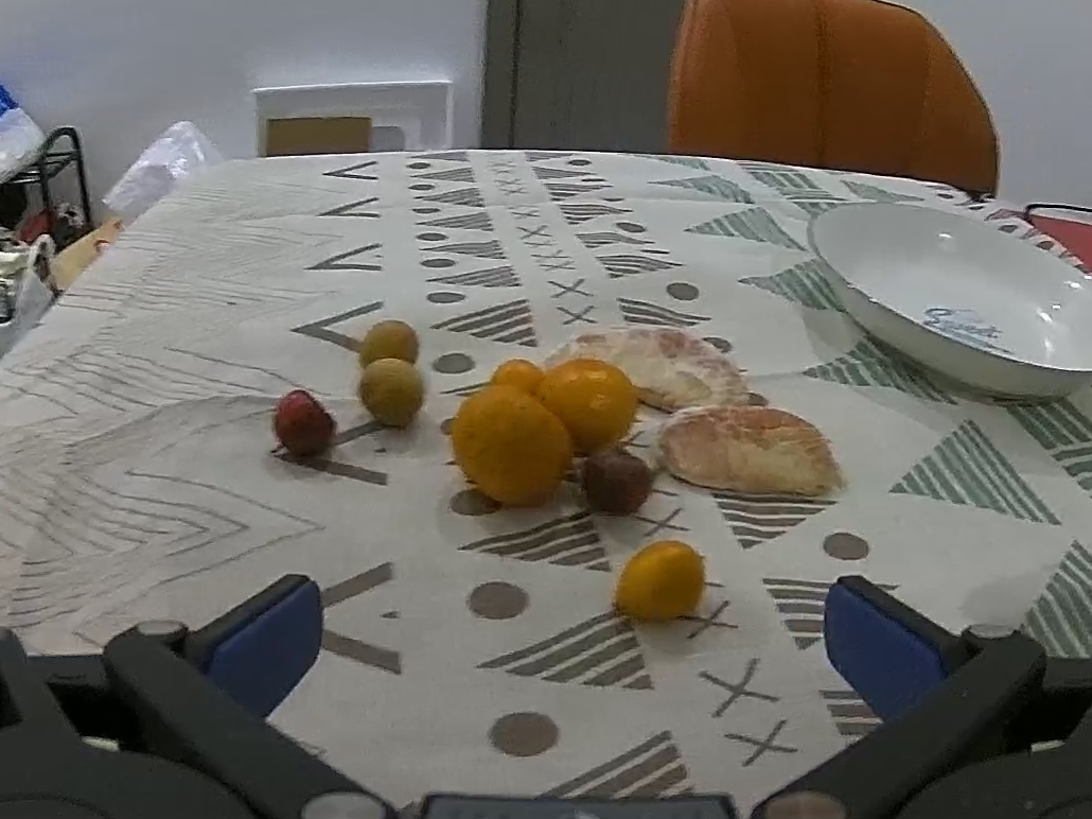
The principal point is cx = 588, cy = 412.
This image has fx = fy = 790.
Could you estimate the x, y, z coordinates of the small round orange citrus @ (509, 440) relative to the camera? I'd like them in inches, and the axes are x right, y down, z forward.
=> (-0.9, 0.6, 10.3)
